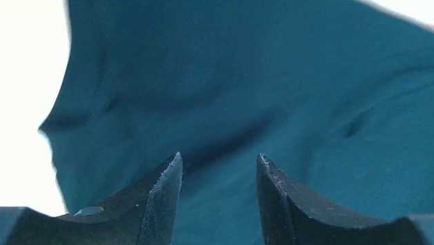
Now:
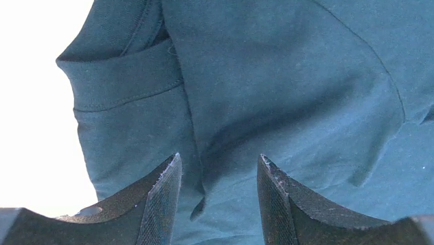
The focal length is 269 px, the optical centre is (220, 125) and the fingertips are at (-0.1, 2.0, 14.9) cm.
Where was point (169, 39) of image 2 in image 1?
[121, 104]
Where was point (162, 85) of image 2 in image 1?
[117, 142]
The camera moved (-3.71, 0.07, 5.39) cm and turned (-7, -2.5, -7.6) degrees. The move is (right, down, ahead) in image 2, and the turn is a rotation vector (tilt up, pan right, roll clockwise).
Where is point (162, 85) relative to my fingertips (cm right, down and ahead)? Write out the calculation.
Match in image 1: (117, 142)
Lens distortion: small
With the camera's turn undone = (117, 142) rotated by (7, 2.5, 7.6) degrees = (131, 96)
Disparity in x = 131 - 162 = -31 px
Pixels from centre = 131 - 220 = -89 px
Depth = (focal length * move right - pixels from centre * move ahead) / disparity = (269 * (-3.71) - (-89) * 5.39) / (-31) = (-997.99 - (-479.71)) / (-31) = -518.28 / (-31) = 16.7 cm
Right of the camera = (x - centre x) * depth / focal length = (162 - 220) * 16.7 / 269 = -3.6 cm
Down from the camera = (y - centre y) * depth / focal length = (85 - 125) * 16.7 / 269 = -2.5 cm
Offset = (right, down, depth) - fingertips = (-3.6, -2.5, 16.7) - (-0.1, 2.0, 14.9) = (-3.5, -4.5, 1.8) cm
Would closing now pinch that exact spot? no
